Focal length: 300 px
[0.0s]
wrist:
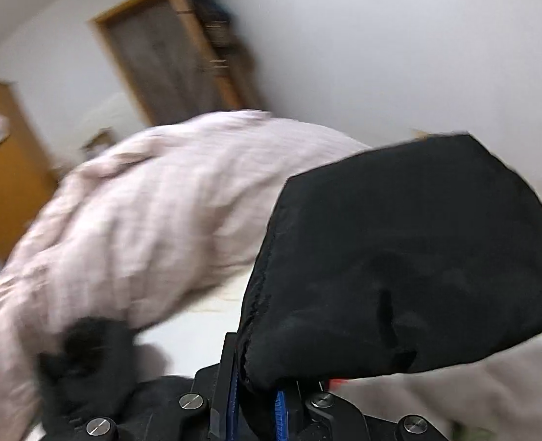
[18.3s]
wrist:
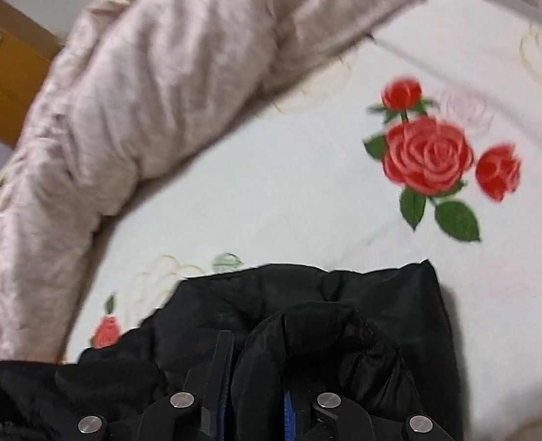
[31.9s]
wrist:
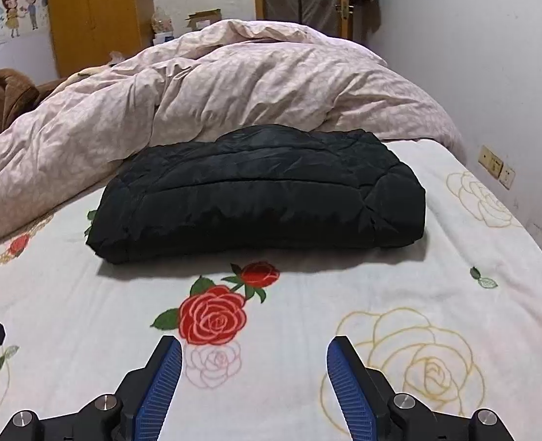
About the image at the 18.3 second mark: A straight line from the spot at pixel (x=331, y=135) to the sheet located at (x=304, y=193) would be 0.08 m long.
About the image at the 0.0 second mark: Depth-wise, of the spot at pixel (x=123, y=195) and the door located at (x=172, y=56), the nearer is the spot at pixel (x=123, y=195).
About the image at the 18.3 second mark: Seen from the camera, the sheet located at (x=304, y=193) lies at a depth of 0.31 m.
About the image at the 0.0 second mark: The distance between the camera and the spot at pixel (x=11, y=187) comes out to 1.70 m.
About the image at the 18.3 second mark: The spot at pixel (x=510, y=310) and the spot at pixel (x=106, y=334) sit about 0.51 m from each other.
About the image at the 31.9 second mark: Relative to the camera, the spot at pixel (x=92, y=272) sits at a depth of 0.41 m.
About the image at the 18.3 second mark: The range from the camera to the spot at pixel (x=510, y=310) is 0.16 m.
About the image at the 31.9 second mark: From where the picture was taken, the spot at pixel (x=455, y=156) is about 0.71 m away.
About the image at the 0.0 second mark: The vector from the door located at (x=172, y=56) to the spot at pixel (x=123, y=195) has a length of 2.64 m.
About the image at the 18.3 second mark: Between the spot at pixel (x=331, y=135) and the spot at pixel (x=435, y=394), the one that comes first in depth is the spot at pixel (x=435, y=394).
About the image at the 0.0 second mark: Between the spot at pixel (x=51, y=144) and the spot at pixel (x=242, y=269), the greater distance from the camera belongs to the spot at pixel (x=51, y=144).
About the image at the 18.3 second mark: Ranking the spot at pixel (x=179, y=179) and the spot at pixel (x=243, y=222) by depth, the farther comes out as the spot at pixel (x=179, y=179).
